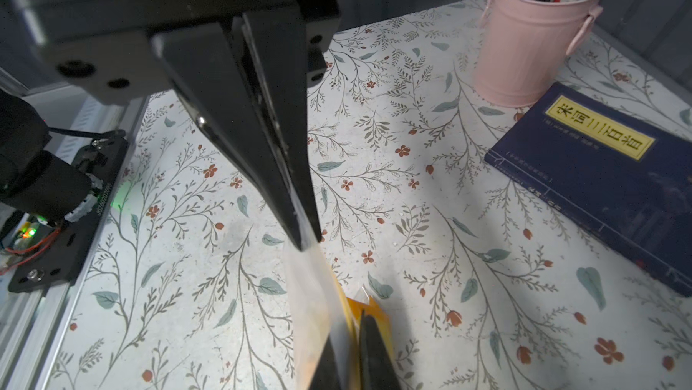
How far do I need to slide sideways to line up with the blue book located at column 646, row 188, in inches? right by 10.1
how far do the fingers have to go forward to get to the blue book located at column 646, row 188
Give it in inches. Digits only. 5.6
